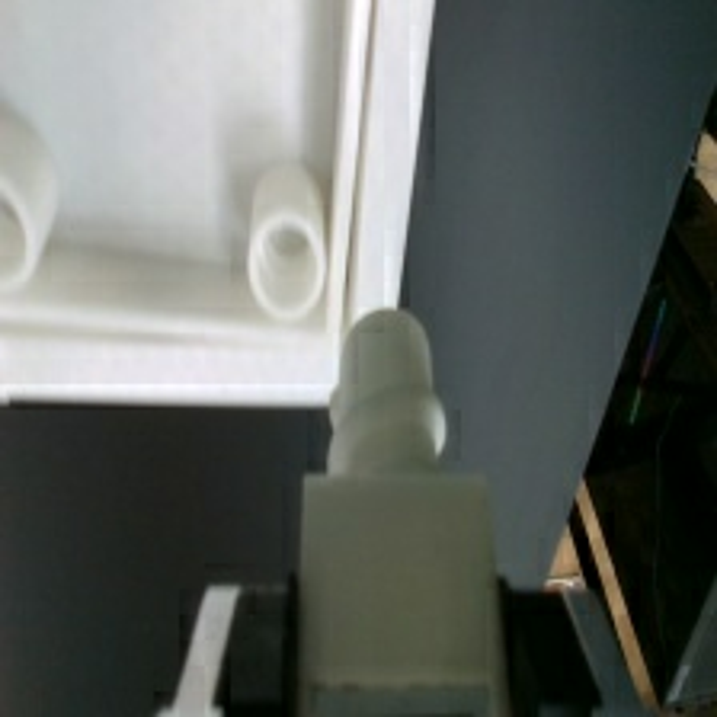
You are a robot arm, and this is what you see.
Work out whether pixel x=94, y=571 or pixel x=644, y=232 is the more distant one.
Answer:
pixel x=94, y=571
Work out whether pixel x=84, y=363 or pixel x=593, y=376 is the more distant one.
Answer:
pixel x=593, y=376
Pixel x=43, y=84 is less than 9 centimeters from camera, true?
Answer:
no
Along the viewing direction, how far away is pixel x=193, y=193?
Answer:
~22.8 centimeters
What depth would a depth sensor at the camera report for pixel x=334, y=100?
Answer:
~21.9 centimeters
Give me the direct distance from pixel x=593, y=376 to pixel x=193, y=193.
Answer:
~23.2 centimeters
